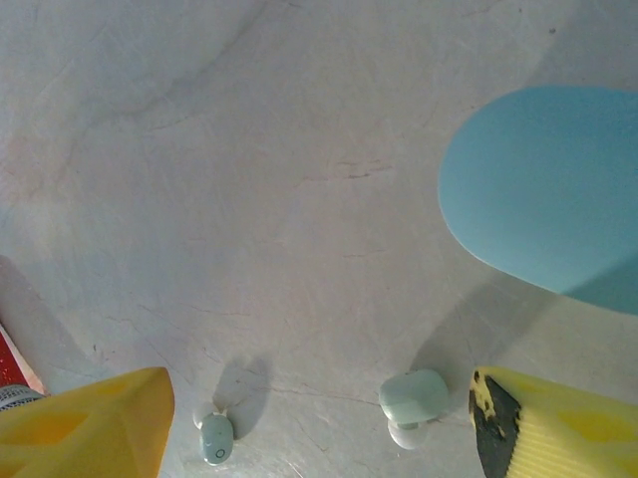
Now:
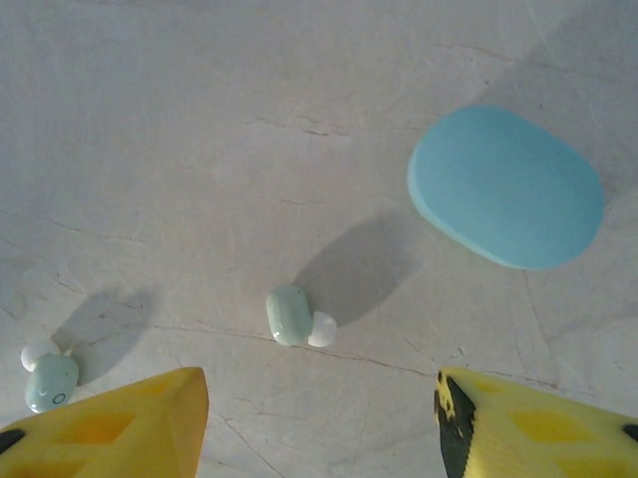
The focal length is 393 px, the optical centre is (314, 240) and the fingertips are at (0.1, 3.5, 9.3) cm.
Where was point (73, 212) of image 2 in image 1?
[201, 297]
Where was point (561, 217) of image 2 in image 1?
out of view
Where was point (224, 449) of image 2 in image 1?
out of view
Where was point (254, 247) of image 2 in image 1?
[332, 308]
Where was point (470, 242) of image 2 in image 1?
[541, 285]
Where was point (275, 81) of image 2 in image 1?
[307, 135]
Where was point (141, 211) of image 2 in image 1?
[240, 289]
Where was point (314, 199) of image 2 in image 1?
[373, 248]
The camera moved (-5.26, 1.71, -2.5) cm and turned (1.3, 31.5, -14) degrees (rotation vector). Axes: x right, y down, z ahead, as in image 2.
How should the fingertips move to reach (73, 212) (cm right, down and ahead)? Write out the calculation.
Same point in image 1: (201, 297)
Lens distortion: small
Corrected for the turn = (201, 297) rotated by (-1.3, -31.5, 14) degrees = (-134, 257)
Parallax in x = -134 - 73 = -207 px
Pixels from centre = -134 - 314 = -448 px
Depth = (focal length · move right - pixels from centre · move ahead) / parallax = (393 · (-5.26) - (-448) · (-2.5)) / (-207) = (-2067.18 - 1120) / (-207) = -3187.18 / (-207) = 15.4 cm
Right of the camera ≈ -9.6 cm
Down from the camera ≈ -1.1 cm
Offset = (right, down, depth) - fingertips = (-9.6, -1.1, 15.4) - (0.1, 3.5, 9.3) = (-9.7, -4.6, 6.1) cm
Between the fingers? no
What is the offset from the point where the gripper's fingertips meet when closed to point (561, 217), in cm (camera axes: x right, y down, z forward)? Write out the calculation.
Same point in image 1: out of view, so can't triangulate
Estimated depth ≈ 11.6 cm
Right of the camera = (x - centre x) · depth / focal length = (561 - 314) · 11.6 / 393 = 7.3 cm
Down from the camera = (y - centre y) · depth / focal length = (217 - 240) · 11.6 / 393 = -0.7 cm
Offset = (right, down, depth) - fingertips = (7.3, -0.7, 11.6) - (0.1, 3.5, 9.3) = (7.2, -4.2, 2.3) cm
Between the fingers? no
